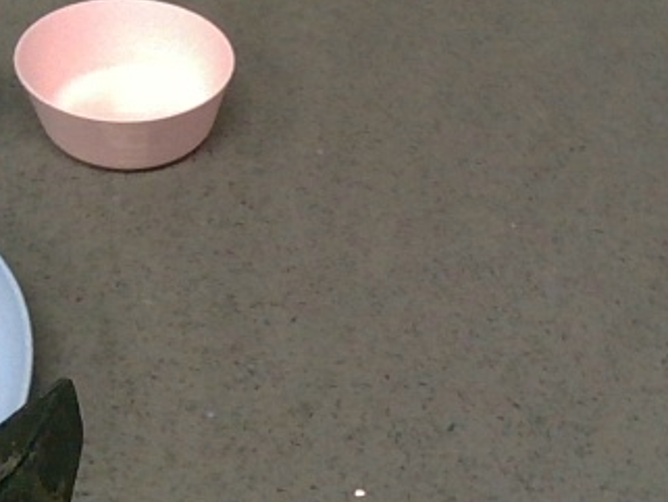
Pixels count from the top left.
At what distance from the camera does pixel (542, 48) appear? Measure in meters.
That's 0.615 m.
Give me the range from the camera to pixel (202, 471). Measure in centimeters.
I'd estimate 33.7 cm.
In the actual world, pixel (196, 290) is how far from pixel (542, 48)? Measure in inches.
About 13.9 in, straight-line.
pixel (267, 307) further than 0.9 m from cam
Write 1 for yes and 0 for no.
0
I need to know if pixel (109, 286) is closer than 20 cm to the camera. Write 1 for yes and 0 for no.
0
